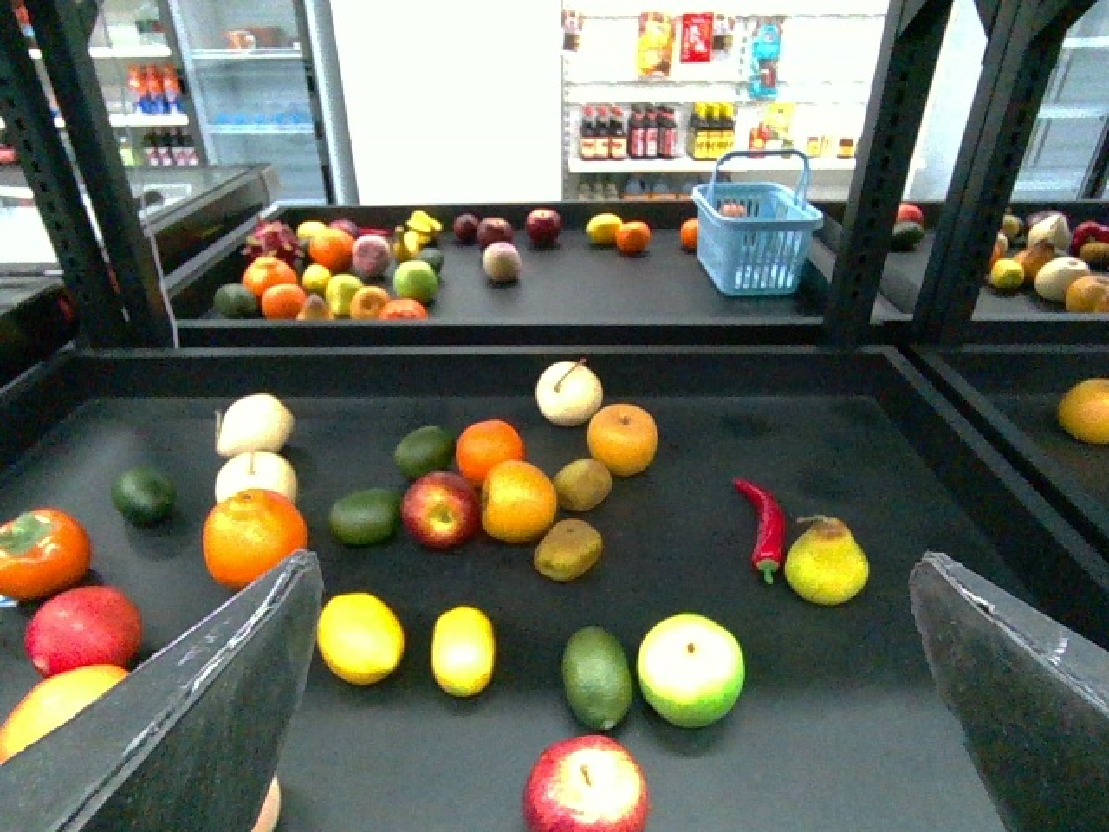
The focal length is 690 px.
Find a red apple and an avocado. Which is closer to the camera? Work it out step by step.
Red apple: pixel (586, 791), depth: about 44.1 cm
Avocado: pixel (596, 676), depth: about 53.9 cm
Depths: 44.1 < 53.9
Closer to the camera: red apple
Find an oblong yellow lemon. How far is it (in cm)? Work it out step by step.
Pixel: (461, 650)
Opposite edges: (463, 605), (463, 697)
Apparent size = 697 - 605 = 92 px
Physical size: about 7.5 cm
Depth = focal length * physical size / apparent size = 690 * 7.5 / 92 = 56.2 cm
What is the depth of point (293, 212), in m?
1.82
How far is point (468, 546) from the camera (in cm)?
73.2
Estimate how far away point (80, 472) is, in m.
0.85
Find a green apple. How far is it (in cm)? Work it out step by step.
Pixel: (690, 669)
Opposite edges: (651, 629), (731, 710)
Apparent size = sqrt((731 - 651)^2 + (710 - 629)^2) = 114 px
Physical size: about 8.5 cm
Depth = focal length * physical size / apparent size = 690 * 8.5 / 114 = 51.4 cm
